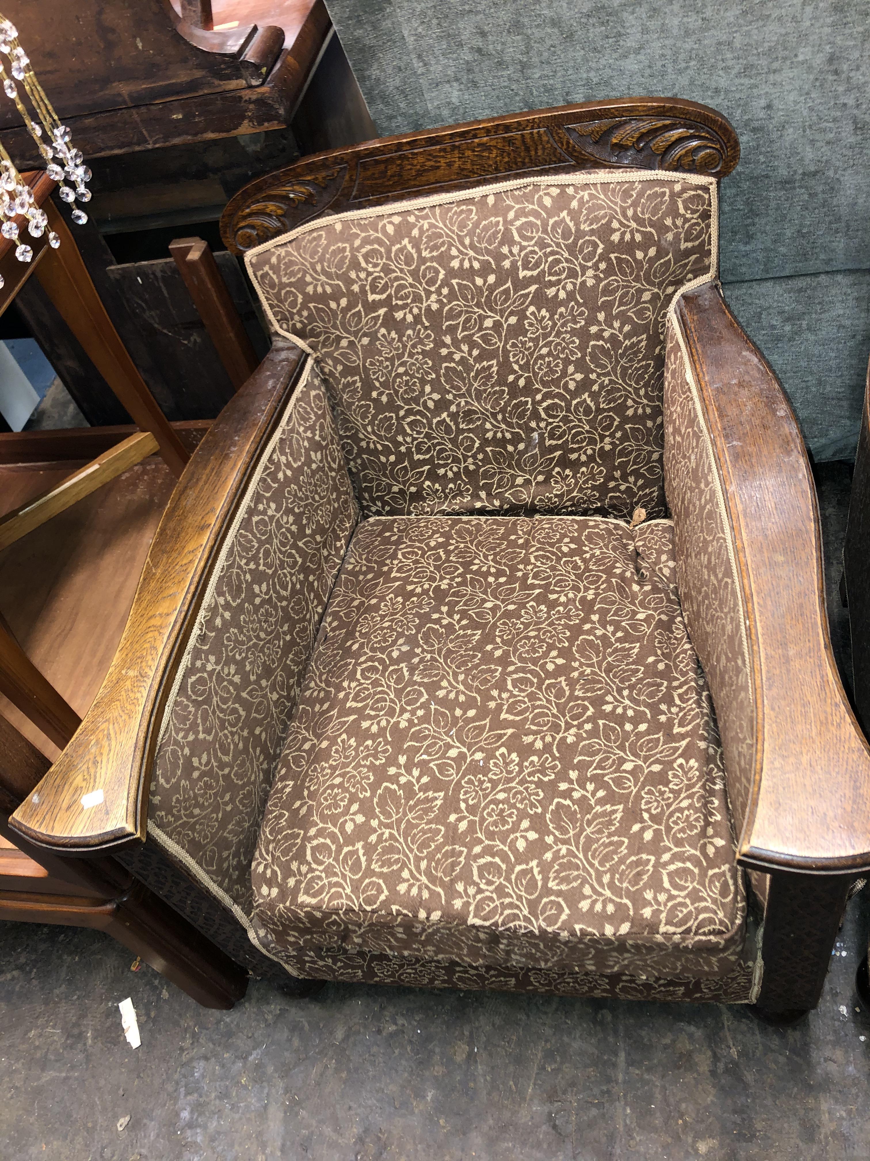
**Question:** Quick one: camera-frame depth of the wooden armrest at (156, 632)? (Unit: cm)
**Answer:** 131 cm.

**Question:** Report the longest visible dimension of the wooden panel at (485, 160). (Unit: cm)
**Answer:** 58 cm.

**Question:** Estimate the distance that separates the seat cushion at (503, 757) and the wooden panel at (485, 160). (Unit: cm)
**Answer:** 68 cm.

